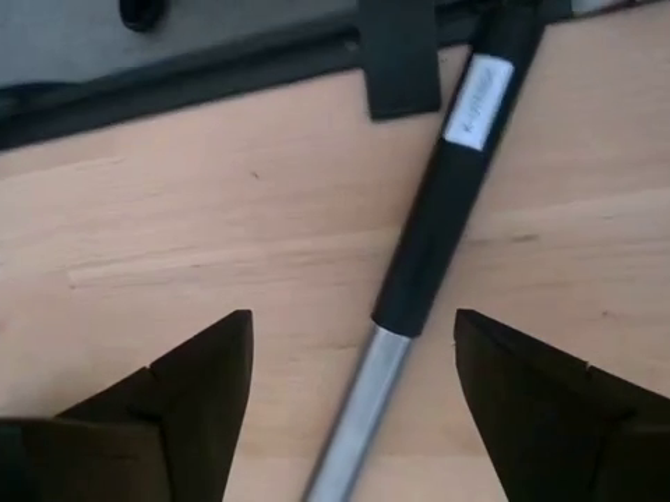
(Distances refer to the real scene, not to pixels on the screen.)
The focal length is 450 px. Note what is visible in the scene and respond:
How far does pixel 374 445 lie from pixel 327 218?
95mm

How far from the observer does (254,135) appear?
0.18 meters

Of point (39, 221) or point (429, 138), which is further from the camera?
point (39, 221)

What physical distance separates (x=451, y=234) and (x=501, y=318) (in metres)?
0.04

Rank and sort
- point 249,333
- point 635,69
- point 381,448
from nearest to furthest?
point 249,333 → point 635,69 → point 381,448

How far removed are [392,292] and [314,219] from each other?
0.04m

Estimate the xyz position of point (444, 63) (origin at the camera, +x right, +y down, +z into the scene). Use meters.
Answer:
(0.038, -0.066, 0.160)

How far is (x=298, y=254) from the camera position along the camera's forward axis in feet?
0.59

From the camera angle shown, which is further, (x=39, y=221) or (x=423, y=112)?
(x=39, y=221)

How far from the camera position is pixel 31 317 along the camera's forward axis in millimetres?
212

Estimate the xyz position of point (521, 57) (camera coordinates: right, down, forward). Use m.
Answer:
(0.060, -0.062, 0.148)

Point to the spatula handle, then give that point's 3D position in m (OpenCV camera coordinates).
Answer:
[430, 237], at (0.033, -0.005, 0.157)

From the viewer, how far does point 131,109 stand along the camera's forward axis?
18.6 centimetres

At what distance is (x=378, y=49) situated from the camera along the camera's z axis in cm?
15.8

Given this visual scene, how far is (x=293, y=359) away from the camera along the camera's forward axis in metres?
0.19

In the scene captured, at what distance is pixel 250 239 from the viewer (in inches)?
7.26

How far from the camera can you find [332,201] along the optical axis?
0.18 m

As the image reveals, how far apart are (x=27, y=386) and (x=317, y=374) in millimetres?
152
